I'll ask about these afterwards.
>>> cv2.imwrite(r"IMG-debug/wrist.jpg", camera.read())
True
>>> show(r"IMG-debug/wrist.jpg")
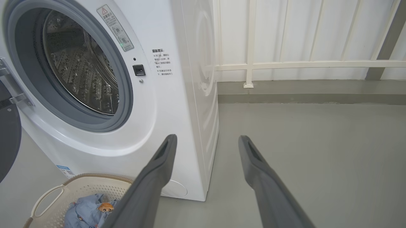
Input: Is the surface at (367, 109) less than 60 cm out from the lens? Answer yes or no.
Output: no
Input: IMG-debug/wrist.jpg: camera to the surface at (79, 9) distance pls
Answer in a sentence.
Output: It's 26.7 cm away.
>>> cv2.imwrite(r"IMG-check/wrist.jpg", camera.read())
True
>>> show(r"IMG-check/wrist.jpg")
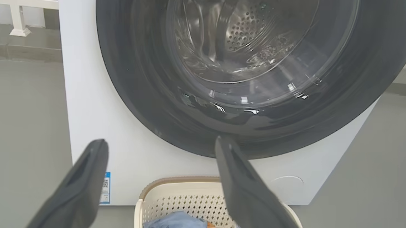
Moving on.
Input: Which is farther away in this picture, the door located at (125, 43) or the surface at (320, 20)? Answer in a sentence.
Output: The surface at (320, 20) is more distant.
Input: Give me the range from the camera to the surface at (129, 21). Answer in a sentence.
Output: I'd say 34.8 cm.
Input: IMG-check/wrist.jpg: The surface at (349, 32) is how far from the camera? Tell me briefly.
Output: Maybe 44.9 cm.
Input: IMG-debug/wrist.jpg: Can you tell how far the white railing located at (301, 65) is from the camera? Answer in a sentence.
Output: The camera is 98.3 cm from the white railing located at (301, 65).
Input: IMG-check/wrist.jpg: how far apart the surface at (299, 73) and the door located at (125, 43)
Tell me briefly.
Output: Roughly 32.1 cm.
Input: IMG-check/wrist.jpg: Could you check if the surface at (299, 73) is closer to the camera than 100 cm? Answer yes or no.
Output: yes
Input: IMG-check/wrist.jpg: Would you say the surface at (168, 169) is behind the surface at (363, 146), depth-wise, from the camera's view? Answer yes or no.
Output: no
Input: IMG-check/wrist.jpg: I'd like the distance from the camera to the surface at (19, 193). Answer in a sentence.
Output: The depth is 58.2 cm.
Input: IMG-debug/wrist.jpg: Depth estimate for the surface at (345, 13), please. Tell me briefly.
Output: About 80.8 cm from the camera.
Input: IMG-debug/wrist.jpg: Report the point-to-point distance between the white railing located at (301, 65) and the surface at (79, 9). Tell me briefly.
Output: roughly 112.0 cm
